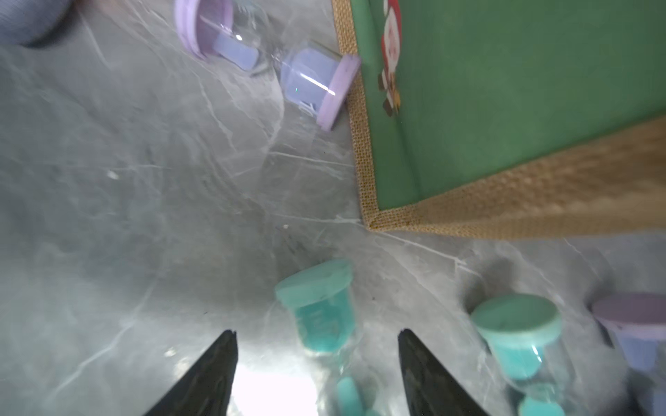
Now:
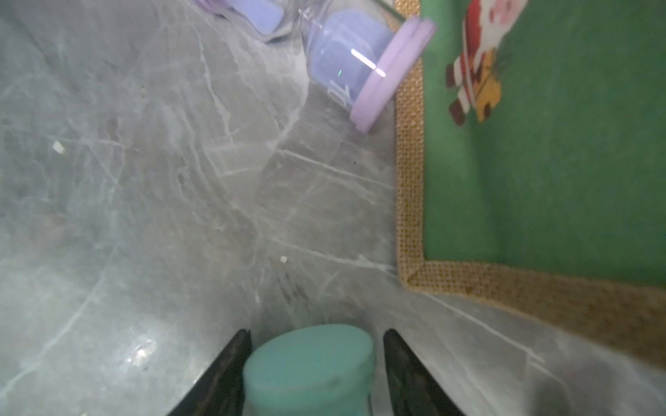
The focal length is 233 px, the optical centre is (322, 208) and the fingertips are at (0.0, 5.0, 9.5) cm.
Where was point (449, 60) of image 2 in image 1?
[378, 71]
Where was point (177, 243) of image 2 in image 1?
[210, 227]
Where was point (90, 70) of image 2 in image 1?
[123, 115]
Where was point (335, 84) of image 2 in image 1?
[303, 103]
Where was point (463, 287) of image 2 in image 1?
[404, 222]
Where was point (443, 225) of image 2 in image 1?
[387, 185]
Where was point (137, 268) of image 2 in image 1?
[186, 249]
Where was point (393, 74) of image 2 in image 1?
[339, 94]
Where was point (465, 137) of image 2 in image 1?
[394, 124]
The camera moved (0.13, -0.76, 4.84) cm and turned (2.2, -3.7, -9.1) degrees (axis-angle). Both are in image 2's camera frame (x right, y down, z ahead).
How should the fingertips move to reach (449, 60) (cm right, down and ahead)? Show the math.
Match in image 1: (378, 71)
Lens distortion: small
With the camera's turn undone = (378, 71) rotated by (-2.2, 3.7, 9.1) degrees = (413, 92)
Disparity in x = 413 - 449 = -36 px
Pixels from centre = 413 - 322 = 91 px
Depth = (focal length · move right - pixels from centre · move ahead) / disparity = (233 · 0.13 - 91 · 4.84) / (-36) = (30.29 - 440.44) / (-36) = -410.15 / (-36) = 11.4 cm
Right of the camera ≈ 6.2 cm
Down from the camera ≈ -6.8 cm
Offset = (right, down, depth) - fingertips = (6.2, -6.8, 11.4) - (0.0, 5.0, 9.5) = (6.2, -11.8, 1.9) cm
Would the fingertips close on that exact spot? no
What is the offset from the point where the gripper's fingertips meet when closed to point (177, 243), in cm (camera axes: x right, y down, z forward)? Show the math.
Match in image 1: (210, 227)
Lens distortion: small
With the camera's turn undone = (210, 227) rotated by (-2.2, 3.7, 9.1) degrees = (225, 219)
Disparity in x = 225 - 177 = 48 px
Pixels from centre = 225 - 322 = -97 px
Depth = (focal length · move right - pixels from centre · move ahead) / disparity = (233 · 0.13 - (-97) · 4.84) / 48 = (30.29 - (-469.48)) / 48 = 499.77 / 48 = 10.4 cm
Right of the camera ≈ -6.5 cm
Down from the camera ≈ 1.4 cm
Offset = (right, down, depth) - fingertips = (-6.5, 1.4, 10.4) - (0.0, 5.0, 9.5) = (-6.5, -3.6, 0.9) cm
Would the fingertips close on that exact spot? no
